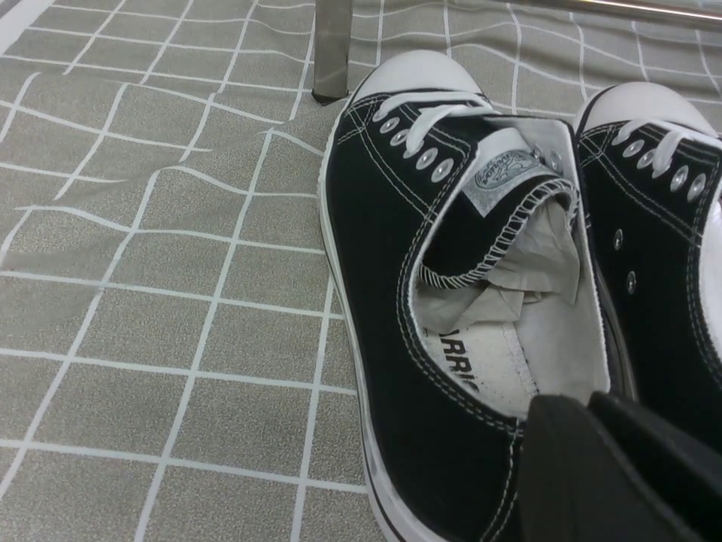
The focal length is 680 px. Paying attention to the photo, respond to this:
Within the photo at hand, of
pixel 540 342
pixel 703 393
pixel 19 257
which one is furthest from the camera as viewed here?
pixel 19 257

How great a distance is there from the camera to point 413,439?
0.624 feet

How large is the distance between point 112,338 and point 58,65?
0.771 feet

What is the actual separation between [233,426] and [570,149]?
0.15 metres

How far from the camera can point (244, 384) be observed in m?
0.26

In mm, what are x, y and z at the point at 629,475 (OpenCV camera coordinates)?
(36, 27, 93)

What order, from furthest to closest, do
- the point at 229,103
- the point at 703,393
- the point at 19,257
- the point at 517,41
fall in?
the point at 517,41, the point at 229,103, the point at 19,257, the point at 703,393

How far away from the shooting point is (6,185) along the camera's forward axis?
0.33 m

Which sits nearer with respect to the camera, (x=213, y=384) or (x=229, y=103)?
(x=213, y=384)

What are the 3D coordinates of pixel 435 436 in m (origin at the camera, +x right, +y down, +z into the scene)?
(0.020, 0.044, 0.183)

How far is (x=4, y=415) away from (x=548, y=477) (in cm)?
20.2

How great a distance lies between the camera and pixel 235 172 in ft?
1.14

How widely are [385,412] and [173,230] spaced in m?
0.15

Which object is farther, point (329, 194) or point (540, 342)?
point (329, 194)

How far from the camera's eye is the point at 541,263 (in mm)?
237

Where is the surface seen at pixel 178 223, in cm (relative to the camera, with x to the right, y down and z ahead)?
(-8.6, -2.2, 31.6)

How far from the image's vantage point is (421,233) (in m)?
0.23

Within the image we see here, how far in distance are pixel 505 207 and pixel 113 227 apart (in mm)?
181

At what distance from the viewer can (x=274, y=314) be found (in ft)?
0.92

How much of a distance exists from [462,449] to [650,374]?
9.4 cm

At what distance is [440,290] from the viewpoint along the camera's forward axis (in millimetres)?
246

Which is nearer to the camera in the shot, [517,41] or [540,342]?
[540,342]

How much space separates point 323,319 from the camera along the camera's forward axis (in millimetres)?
282
